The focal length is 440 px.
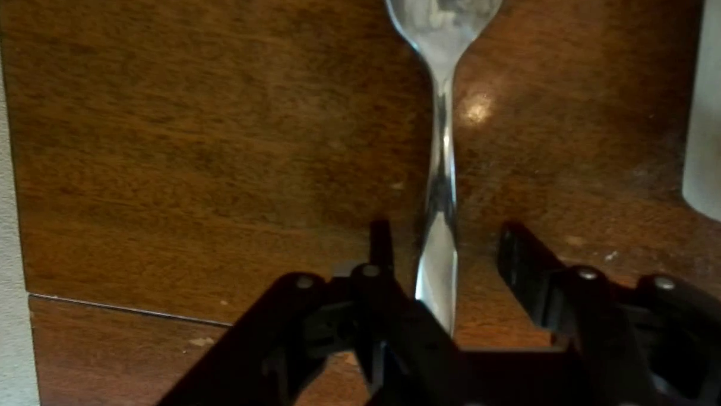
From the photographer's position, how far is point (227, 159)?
16.1cm

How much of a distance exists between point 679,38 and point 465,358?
0.133 metres

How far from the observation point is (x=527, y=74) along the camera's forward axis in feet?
0.485

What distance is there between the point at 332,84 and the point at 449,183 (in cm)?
5.5

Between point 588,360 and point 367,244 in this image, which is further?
point 367,244

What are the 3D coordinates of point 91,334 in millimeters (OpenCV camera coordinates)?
(-116, 57, 190)

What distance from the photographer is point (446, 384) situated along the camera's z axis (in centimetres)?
7.5

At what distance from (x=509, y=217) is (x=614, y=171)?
41 millimetres

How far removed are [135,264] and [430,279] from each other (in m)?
0.119

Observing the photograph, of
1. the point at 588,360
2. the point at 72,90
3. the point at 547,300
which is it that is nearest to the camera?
the point at 588,360

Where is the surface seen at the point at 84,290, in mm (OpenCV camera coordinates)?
(-114, 36, 182)

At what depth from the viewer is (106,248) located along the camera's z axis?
0.575ft

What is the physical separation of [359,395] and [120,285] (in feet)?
0.371

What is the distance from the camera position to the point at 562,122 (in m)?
0.153

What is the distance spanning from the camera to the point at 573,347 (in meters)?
0.091

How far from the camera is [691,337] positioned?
0.335 ft

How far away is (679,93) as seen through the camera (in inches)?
5.84

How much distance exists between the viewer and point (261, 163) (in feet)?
0.529

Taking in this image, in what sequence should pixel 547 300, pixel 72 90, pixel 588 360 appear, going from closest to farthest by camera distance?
pixel 588 360
pixel 547 300
pixel 72 90

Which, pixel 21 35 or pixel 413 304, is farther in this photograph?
pixel 21 35

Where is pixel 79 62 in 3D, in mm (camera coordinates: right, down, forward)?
(-96, -48, 151)

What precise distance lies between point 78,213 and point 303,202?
0.088 metres

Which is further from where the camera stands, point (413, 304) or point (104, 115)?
point (104, 115)
